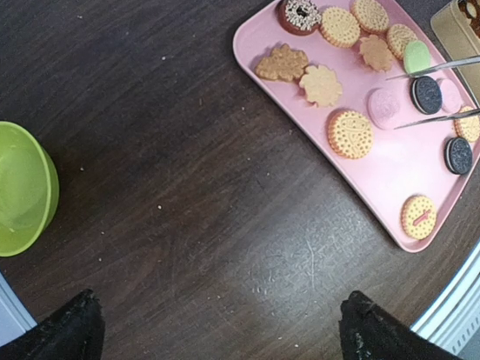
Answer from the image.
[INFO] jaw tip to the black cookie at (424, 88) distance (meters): 0.326
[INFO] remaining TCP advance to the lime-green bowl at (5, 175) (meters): 0.142
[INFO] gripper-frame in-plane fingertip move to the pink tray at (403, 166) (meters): 0.197 right; 0.032 down
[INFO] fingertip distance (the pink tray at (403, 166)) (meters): 0.273
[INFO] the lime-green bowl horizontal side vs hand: left
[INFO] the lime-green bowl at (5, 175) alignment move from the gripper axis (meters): 0.210 left; 0.023 down
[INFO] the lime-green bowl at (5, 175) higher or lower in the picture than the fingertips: higher
